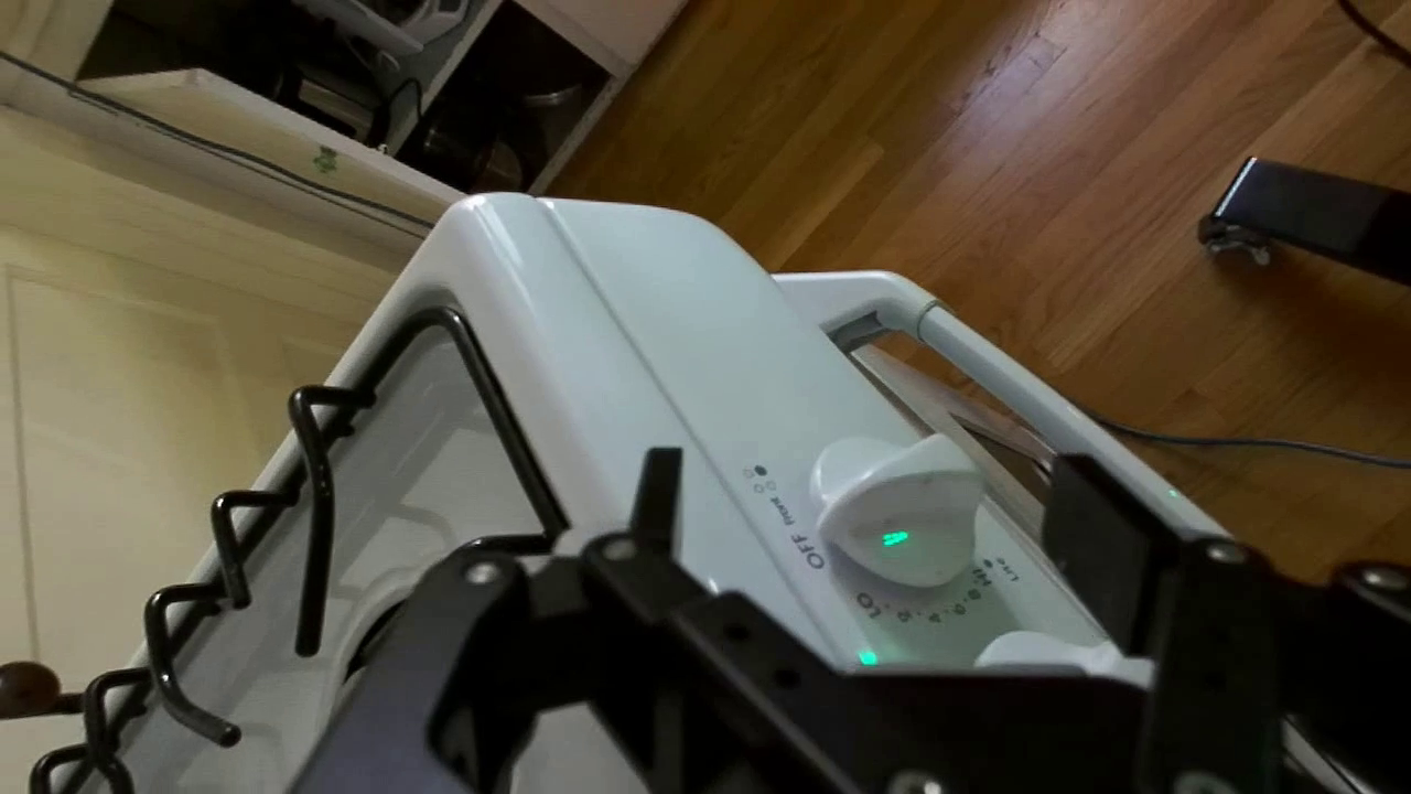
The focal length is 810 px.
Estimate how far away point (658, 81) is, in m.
1.680
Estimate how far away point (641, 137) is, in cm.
168.0
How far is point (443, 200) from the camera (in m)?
1.131
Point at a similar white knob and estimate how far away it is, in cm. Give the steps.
Pixel: (894, 492)
Endpoints: (897, 447), (897, 581)
Size in the image = 581 - 447 = 134 px
Physical size ≈ 3.6 cm
Distance = focal length · physical size / size in the image = 810 · 3.6 / 134 = 21.8 cm
